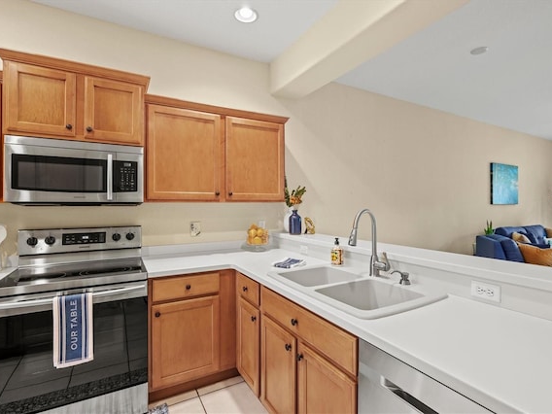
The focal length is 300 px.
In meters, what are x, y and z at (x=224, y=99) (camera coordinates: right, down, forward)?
(-0.48, -1.00, 2.81)

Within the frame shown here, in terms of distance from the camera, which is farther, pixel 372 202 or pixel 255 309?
pixel 372 202

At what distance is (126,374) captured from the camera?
183 cm

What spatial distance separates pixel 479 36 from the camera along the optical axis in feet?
8.05

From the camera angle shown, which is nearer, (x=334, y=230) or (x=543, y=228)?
(x=334, y=230)

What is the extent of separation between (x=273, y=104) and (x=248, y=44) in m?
0.60

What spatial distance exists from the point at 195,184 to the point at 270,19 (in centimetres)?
139

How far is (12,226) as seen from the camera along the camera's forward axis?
207 centimetres

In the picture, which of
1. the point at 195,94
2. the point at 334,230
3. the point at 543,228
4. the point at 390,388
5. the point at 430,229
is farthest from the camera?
the point at 543,228

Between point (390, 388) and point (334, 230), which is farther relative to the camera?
point (334, 230)

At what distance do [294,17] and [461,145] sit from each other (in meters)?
3.60

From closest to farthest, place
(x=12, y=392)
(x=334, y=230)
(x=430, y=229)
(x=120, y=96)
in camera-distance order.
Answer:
(x=12, y=392) → (x=120, y=96) → (x=334, y=230) → (x=430, y=229)

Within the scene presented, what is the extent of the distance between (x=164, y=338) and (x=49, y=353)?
1.97 ft

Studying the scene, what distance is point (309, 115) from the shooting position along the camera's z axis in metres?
3.23

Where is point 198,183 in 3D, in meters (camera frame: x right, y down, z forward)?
(-0.61, -0.19, 2.39)

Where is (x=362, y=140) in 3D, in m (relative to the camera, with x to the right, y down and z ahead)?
(1.06, -0.81, 3.60)

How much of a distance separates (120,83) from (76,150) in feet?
1.74

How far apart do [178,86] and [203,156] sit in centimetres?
72

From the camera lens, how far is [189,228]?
2.65 m

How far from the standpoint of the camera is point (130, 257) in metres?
2.36

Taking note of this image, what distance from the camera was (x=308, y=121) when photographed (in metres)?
3.22

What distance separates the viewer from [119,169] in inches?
81.4

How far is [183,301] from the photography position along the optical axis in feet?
6.63
